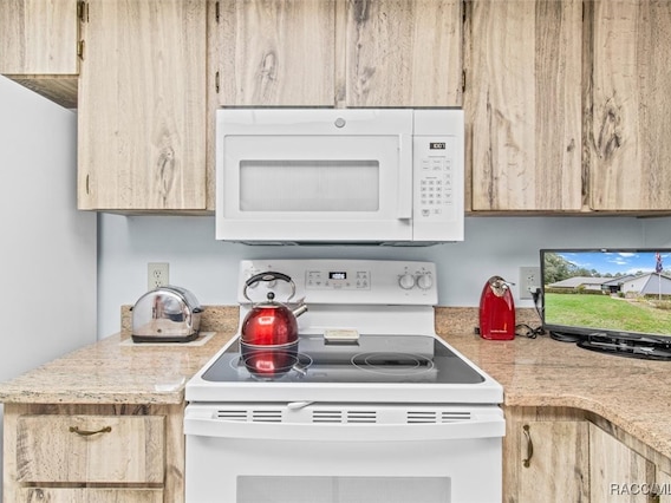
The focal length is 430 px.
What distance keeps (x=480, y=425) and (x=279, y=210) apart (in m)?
0.77

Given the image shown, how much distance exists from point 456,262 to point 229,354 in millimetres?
943

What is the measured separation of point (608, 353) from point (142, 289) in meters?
1.66

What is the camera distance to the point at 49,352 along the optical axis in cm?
132

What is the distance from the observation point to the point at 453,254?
1.72m

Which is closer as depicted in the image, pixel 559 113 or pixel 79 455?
pixel 79 455

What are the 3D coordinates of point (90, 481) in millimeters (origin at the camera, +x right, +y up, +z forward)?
(-579, -542, 989)

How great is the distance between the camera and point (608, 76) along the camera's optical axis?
1.38 m

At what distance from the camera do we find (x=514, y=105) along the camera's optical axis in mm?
1366

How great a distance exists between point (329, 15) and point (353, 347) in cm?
106

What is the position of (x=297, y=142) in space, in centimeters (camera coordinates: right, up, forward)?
(-12, 32, 127)

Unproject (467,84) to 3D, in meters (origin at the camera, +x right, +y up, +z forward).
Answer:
(0.41, 0.52, 1.36)

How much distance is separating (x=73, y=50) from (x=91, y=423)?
3.66 feet

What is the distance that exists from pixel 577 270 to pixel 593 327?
20cm

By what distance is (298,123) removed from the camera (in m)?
1.27

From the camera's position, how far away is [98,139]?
1314mm

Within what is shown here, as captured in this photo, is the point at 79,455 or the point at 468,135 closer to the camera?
the point at 79,455

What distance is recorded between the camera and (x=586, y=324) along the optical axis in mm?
1507

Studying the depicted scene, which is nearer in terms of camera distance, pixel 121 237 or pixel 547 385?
pixel 547 385

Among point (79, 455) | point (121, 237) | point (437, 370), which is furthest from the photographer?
point (121, 237)

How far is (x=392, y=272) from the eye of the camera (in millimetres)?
1607

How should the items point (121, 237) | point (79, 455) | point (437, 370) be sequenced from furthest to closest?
point (121, 237) → point (437, 370) → point (79, 455)

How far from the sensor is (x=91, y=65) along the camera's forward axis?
1.32 m
